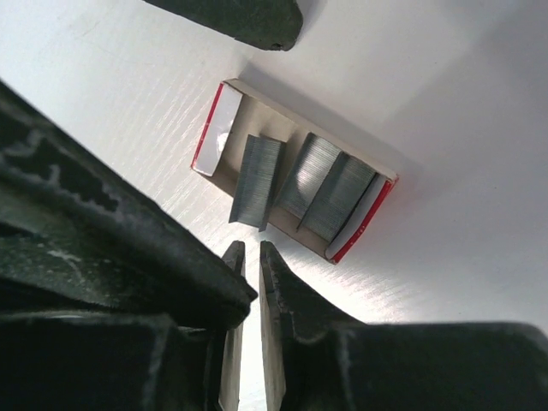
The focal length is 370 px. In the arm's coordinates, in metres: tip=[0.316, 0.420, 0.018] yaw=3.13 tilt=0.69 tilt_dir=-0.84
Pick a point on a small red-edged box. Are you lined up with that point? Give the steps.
Small red-edged box: at (246, 115)
Going straight down, the gripper lands at: (259, 241)
Gap right in the image ≈ -0.005 m
Gap up in the image ≈ 0.052 m
Image right, in the arm's axes = (cos(yaw), sin(yaw)) = (cos(3.13), sin(3.13)) = (-1.000, 0.012)
Image up, in the arm's axes = (-sin(yaw), cos(yaw)) = (-0.012, -1.000)
Move = gap right * image right + gap up * image up = -0.005 * (-1.000, 0.012) + 0.052 * (-0.012, -1.000) = (0.004, -0.052) m
New position = tip + move = (0.316, 0.420) + (0.004, -0.052) = (0.320, 0.368) m
Length of the move = sqrt(0.004^2 + (-0.052)^2) = 0.052 m
Lined up (within 0.02 m)? 0.052 >= 0.02, so no
